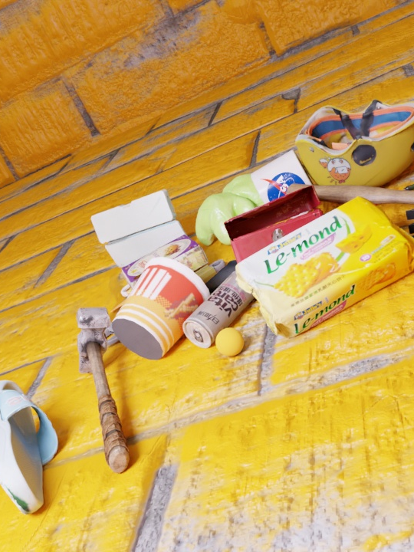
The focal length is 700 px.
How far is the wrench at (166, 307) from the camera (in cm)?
125.9
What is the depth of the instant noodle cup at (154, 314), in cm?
111.3
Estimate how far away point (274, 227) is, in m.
1.090
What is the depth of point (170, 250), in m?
1.317
